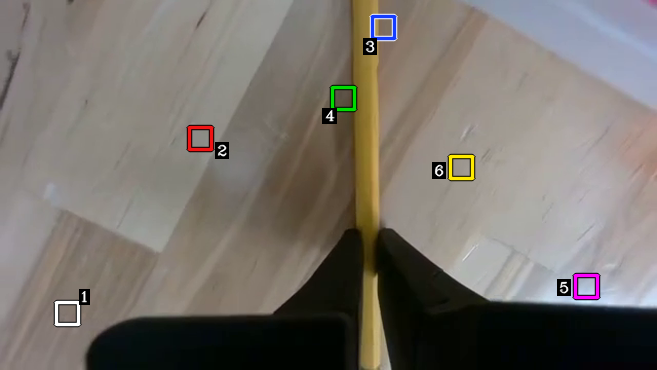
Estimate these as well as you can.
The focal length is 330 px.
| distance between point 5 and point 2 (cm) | 14.6 |
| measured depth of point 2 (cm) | 9.8 |
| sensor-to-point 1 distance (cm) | 10.5 |
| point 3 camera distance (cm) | 9.6 |
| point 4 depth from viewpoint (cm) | 10.0 |
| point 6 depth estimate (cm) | 10.8 |
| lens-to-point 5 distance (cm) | 12.4 |
